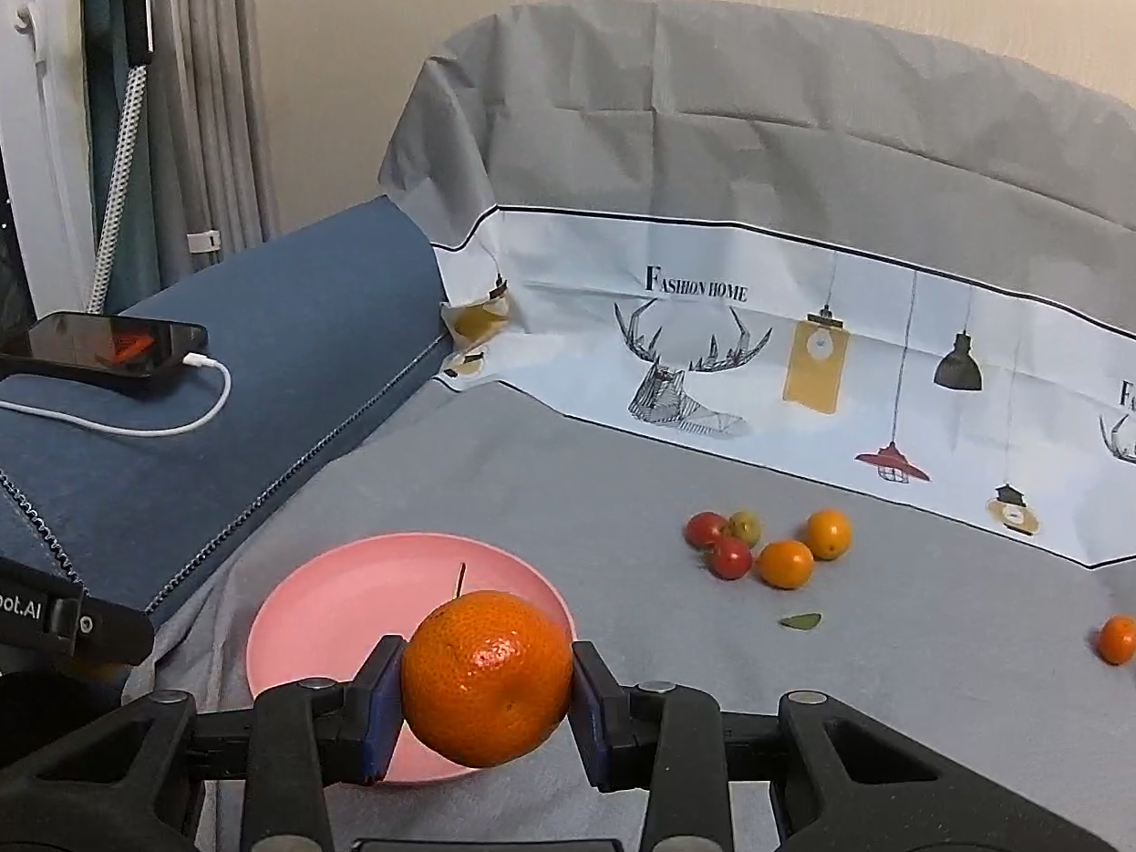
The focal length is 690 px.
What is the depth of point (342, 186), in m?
1.042
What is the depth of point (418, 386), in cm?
71.6
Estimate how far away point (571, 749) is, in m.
0.364
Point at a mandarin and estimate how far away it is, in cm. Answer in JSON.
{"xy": [487, 676], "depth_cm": 12.0}
